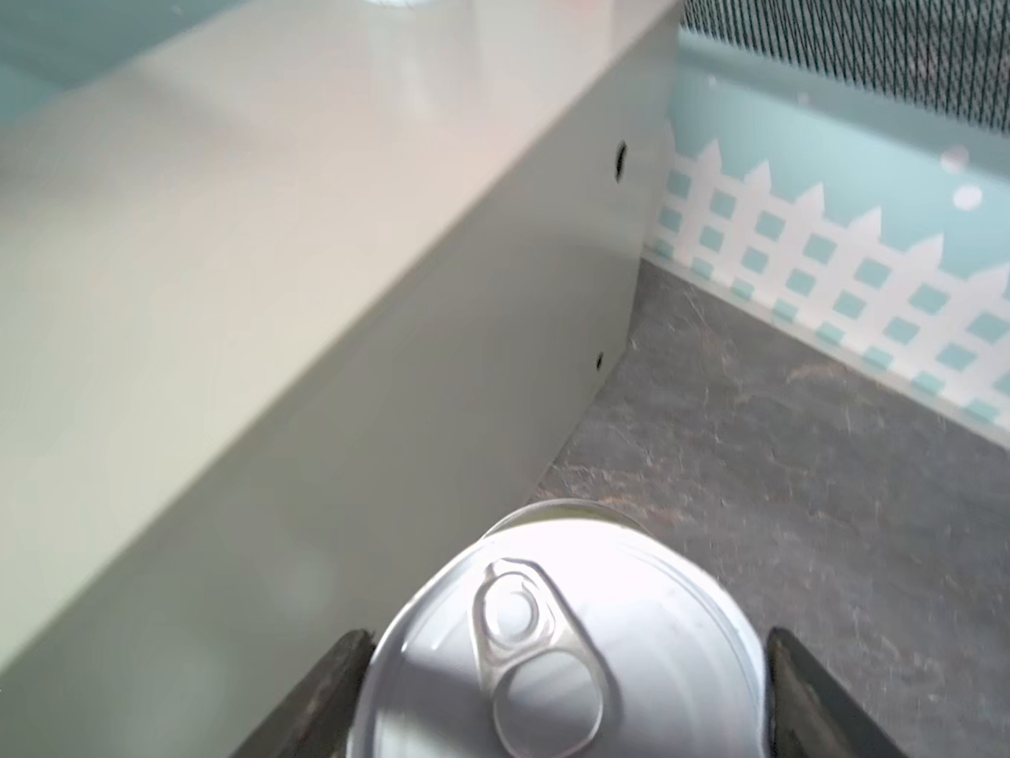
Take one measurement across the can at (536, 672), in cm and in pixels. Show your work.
Real size ~ 7.1 cm
Edge pixels: (367, 672), (765, 672)
Size in pixels = 765 - 367 = 398 px
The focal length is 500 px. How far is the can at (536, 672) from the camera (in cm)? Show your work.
Distance = focal length * real size / size in pixels = 500 * 7.1 / 398 = 8.9 cm
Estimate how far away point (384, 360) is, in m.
0.20
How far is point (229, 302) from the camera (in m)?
0.17
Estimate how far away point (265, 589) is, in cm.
19.1
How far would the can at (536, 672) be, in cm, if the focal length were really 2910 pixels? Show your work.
Distance = focal length * real size / size in pixels = 2910 * 7.1 / 398 = 51.9 cm
